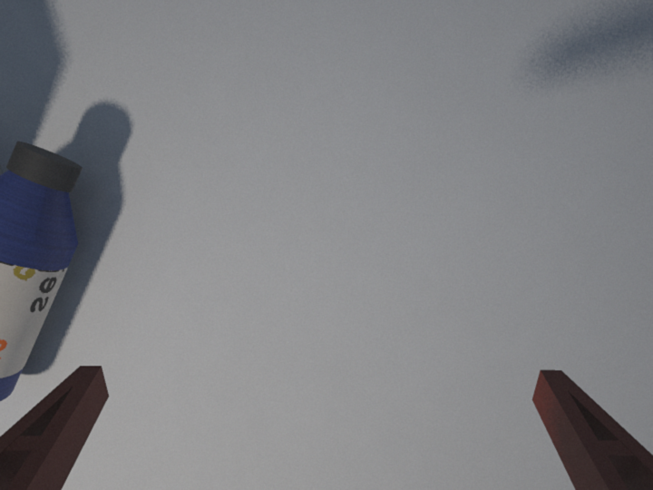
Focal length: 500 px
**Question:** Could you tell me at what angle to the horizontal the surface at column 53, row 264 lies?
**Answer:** 87 deg

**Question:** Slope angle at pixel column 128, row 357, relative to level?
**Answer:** 0 deg

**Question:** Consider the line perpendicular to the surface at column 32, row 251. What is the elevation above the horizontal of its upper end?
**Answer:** 31 deg

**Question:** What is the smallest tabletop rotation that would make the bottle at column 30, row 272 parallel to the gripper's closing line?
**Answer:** 65 deg

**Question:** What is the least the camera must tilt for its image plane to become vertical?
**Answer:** 79 deg

